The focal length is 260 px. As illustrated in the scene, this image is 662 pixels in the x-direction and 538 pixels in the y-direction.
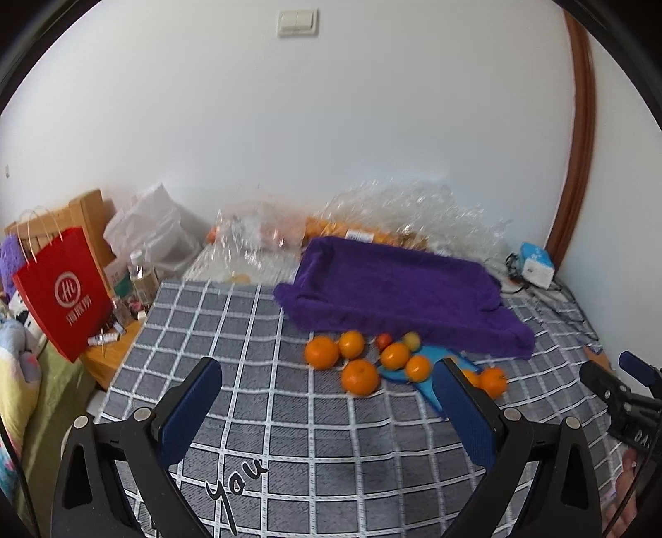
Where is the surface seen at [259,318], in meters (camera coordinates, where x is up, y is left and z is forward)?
(-0.044, 0.094, 0.345)

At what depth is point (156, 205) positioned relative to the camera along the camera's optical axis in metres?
0.446

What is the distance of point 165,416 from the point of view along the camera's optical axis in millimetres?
61

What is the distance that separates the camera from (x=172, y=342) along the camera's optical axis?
291mm

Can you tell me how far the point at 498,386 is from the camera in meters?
0.237

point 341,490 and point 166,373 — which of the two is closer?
point 341,490

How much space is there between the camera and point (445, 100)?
41.4 cm

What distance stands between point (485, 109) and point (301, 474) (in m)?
0.747

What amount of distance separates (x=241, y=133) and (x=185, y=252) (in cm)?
32.0

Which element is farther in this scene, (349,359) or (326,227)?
(326,227)

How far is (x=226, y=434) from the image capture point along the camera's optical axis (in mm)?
207

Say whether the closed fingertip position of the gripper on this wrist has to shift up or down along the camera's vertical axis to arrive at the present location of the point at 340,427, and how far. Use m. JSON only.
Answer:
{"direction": "down", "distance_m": 0.106}

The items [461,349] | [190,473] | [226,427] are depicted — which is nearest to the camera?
[190,473]

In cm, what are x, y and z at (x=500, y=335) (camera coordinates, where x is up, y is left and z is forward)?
(-6.8, -24.5, 29.6)

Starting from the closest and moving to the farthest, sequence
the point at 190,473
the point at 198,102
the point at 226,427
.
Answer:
the point at 190,473, the point at 226,427, the point at 198,102

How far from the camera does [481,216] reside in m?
0.483

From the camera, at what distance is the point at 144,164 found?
0.519 meters

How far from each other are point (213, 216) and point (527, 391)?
76.0 centimetres

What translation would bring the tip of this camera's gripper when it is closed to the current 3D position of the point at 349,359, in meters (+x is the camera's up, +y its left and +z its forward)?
(-0.053, -0.028, 0.171)

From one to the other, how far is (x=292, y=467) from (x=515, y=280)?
0.591 m

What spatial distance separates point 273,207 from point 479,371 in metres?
0.466

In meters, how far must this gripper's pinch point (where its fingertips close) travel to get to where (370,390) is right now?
0.149

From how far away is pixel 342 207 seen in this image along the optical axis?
1.719ft

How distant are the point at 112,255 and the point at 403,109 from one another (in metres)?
0.816

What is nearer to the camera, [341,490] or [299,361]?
[341,490]

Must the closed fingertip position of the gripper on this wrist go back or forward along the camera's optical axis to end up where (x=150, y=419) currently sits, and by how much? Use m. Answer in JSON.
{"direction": "back", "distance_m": 0.072}

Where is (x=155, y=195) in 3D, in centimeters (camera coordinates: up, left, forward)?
(19.9, 37.3, 43.6)
